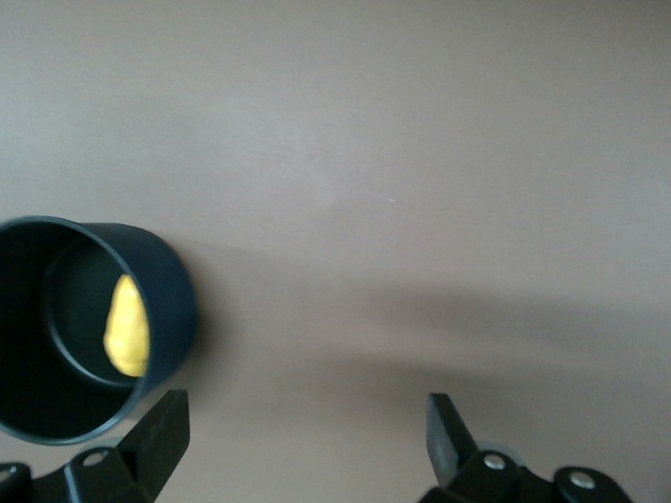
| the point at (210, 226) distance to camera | 36.5 cm |
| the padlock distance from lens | Not found |
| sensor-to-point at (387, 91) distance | 33.7 cm |
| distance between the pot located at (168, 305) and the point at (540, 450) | 32.9 cm |
